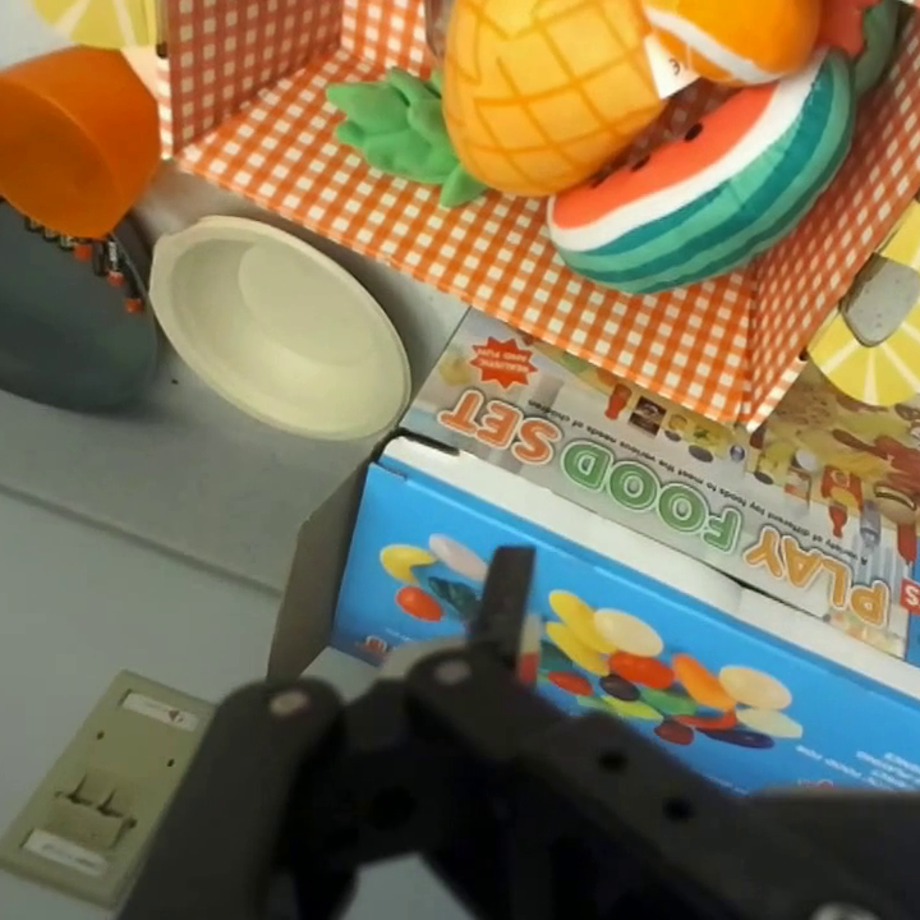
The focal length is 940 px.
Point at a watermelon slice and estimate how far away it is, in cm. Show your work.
Pixel: (657, 228)
Opposite edges: (575, 272), (851, 116)
Span in pixels = √((851 − 575)² + (272 − 116)²) = 317 px
Actual span ≈ 11.3 cm
Depth = focal length × actual span / span in pixels = 940 × 11.3 / 317 = 33.5 cm
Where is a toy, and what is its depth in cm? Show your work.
Pixel: (743, 42)
Opposite edges: (659, 42), (815, 42)
Span in pixels = 815 − 659 = 156 px
Actual span ≈ 4.6 cm
Depth = focal length × actual span / span in pixels = 940 × 4.6 / 156 = 27.7 cm
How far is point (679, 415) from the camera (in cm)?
39.7
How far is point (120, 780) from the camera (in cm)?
51.7
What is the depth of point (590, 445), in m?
0.371
